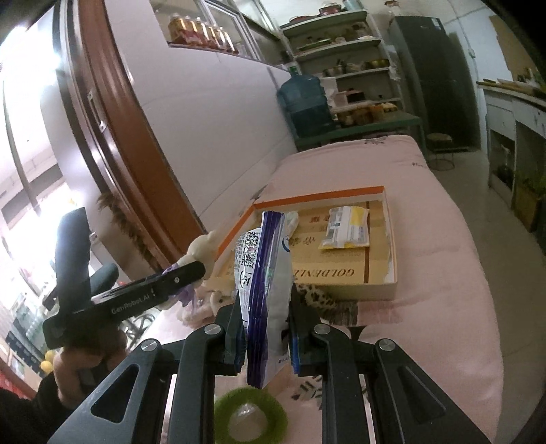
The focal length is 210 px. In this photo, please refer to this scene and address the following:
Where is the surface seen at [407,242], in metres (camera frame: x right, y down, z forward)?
(0.203, 0.013, 0.262)

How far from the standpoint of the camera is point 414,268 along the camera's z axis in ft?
0.73

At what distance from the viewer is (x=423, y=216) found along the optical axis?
288mm

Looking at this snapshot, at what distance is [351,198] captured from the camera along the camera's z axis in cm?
38.6

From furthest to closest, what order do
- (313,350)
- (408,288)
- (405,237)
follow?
(405,237) > (408,288) > (313,350)

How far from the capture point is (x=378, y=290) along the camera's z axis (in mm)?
203

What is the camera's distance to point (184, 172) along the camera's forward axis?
44.5 cm

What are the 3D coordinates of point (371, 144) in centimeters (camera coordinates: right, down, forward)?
(35.8, -31.3, 62.8)

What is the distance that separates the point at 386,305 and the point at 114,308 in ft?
0.86

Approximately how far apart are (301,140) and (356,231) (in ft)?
3.54

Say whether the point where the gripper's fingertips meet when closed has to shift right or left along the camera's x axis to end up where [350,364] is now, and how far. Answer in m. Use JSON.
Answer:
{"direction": "right", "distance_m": 0.025}

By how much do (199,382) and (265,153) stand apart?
86.6cm

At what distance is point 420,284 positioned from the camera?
0.662ft

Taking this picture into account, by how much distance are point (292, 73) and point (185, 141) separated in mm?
986

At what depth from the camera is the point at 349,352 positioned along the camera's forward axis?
0.196 ft

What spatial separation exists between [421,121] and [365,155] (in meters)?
0.73

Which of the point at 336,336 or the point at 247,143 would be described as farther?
the point at 247,143

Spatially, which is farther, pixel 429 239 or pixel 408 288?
pixel 429 239

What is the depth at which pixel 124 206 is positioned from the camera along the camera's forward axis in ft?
1.29

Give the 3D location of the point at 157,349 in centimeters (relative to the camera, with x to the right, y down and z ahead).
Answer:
(-4.1, 4.2, 6.0)

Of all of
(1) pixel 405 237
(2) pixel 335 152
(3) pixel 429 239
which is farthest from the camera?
(2) pixel 335 152

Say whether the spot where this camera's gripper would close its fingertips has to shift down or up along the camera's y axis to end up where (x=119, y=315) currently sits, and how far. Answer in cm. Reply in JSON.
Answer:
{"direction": "down", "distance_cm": 2.3}

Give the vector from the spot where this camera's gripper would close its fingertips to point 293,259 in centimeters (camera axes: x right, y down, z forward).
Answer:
(3.7, 0.4, 19.7)

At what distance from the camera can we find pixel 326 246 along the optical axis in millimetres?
304

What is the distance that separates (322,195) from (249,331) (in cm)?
36.9

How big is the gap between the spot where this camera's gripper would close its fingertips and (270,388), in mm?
132

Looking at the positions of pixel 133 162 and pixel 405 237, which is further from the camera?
pixel 133 162
